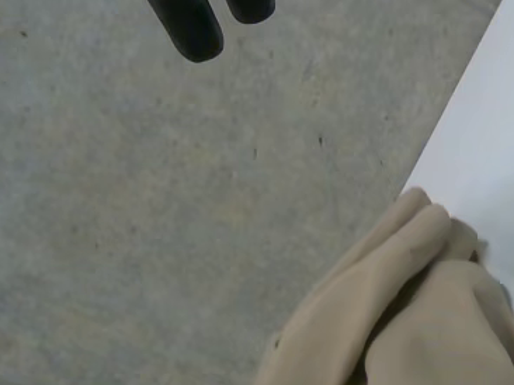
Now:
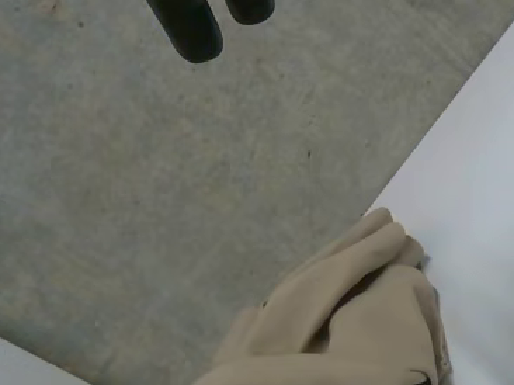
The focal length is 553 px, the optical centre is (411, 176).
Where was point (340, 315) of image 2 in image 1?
[377, 348]
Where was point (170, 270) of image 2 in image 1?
[186, 301]
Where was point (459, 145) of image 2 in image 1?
[498, 94]
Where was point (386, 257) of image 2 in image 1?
[430, 253]
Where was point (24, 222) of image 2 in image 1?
[10, 275]
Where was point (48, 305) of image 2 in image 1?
[57, 364]
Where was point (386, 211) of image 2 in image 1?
[420, 191]
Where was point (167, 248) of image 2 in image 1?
[178, 276]
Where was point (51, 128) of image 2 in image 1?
[16, 162]
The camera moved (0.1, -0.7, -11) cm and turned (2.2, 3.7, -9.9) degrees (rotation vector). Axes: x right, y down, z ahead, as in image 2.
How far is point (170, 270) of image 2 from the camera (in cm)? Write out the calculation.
Same point in image 1: (186, 301)
Lens distortion: small
Without the rotation = (186, 301) rotated by (-2.2, -3.7, 9.9) degrees = (120, 282)
Parallax in x = 120 - 170 = -50 px
Pixels from centre = 120 - 411 = -291 px
Depth = (focal length * move right - pixels from centre * move ahead) / parallax = (553 * 0.1 - (-291) * (-11)) / (-50) = (55.3 - 3201) / (-50) = -3145.7 / (-50) = 62.9 cm
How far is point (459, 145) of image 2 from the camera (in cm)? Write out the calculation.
Same point in image 1: (498, 94)
Lens distortion: small
Without the rotation = (498, 94) rotated by (-2.2, -3.7, 9.9) degrees = (472, 129)
Parallax in y = 129 - 145 = -16 px
Pixels from centre = 129 - 176 = -47 px
Depth = (focal length * move down - pixels from centre * move ahead) / parallax = (553 * (-0.7) - (-47) * (-11)) / (-16) = (-387.1 - 517) / (-16) = -904.1 / (-16) = 56.5 cm
